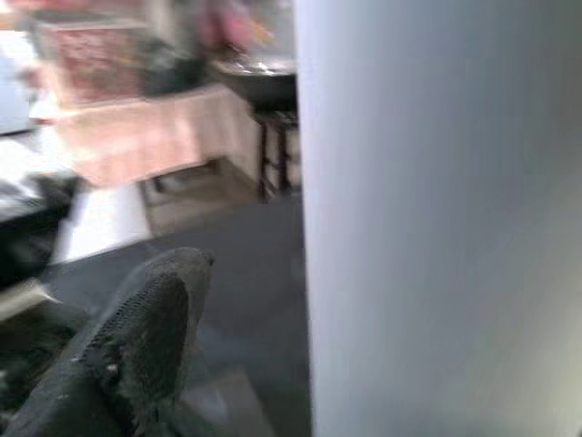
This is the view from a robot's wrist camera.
From where the picture was taken, the leg at <436, 218> is about 53 mm away.
Of the surface at <249, 353> and the surface at <524, 189>, the camera is farther from the surface at <249, 353>.
The surface at <34, 255> lies at roughly 144 mm from the camera.
The range from the camera to the surface at <524, 295> is 56 mm.
